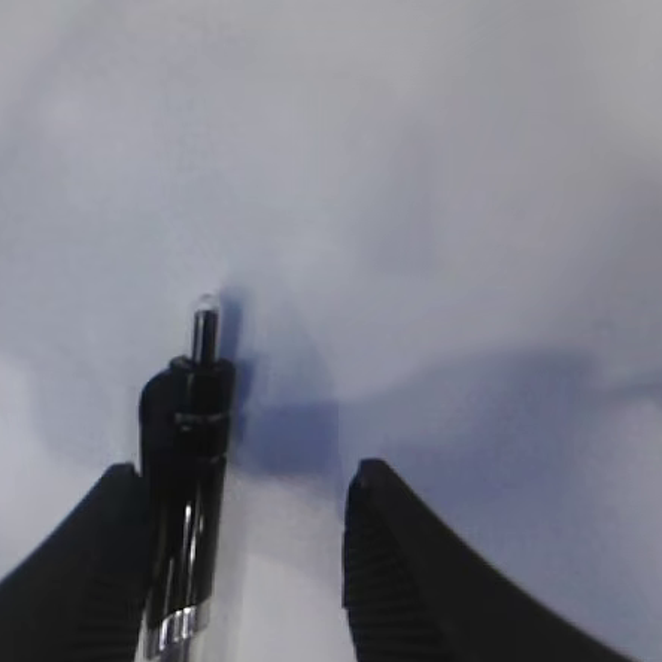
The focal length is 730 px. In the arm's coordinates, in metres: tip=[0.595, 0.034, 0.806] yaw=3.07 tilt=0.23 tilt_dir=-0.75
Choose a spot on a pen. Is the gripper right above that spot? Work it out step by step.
Pen: pixel (184, 552)
Where the gripper would land: (249, 455)
Error right in the picture: about -0.010 m
Error up in the picture: about -0.014 m
Picture right, in the arm's axes = (cos(yaw), sin(yaw)) = (cos(3.07), sin(3.07)) = (-0.997, 0.072)
Picture up, in the arm's axes = (-sin(yaw), cos(yaw)) = (-0.072, -0.997)
Move = error right * picture right + error up * picture up = -0.010 * (-0.997, 0.072) + (-0.014) * (-0.072, -0.997) = (0.011, 0.013) m
Goal = tip + move = (0.595, 0.034) + (0.011, 0.013) = (0.606, 0.047) m
Distance to move = sqrt(0.011^2 + 0.013^2) = 0.017 m
Lined up (within 0.02 m)? 0.017 < 0.02, so yes
